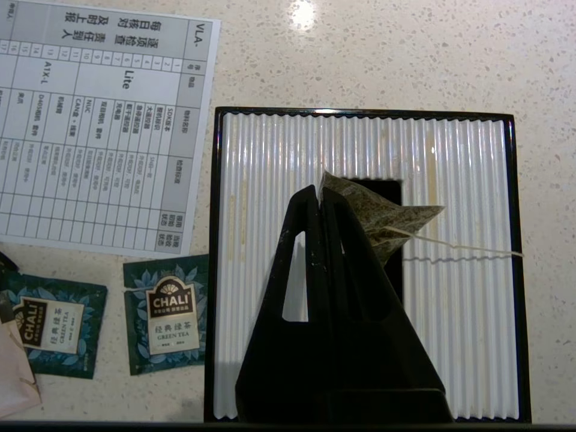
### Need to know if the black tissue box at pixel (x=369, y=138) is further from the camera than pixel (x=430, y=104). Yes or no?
No

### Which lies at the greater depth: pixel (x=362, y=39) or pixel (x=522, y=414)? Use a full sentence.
Of pixel (x=362, y=39) and pixel (x=522, y=414), the more remote from the camera is pixel (x=362, y=39).

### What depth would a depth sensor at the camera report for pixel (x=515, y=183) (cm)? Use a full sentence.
The distance from the camera to pixel (x=515, y=183) is 17.3 centimeters.

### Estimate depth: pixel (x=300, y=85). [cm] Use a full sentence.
The camera is separated from pixel (x=300, y=85) by 33.9 centimeters.

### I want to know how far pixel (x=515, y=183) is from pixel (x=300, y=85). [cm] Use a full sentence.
Taking depth into account, pixel (x=515, y=183) and pixel (x=300, y=85) are 21.3 centimeters apart.

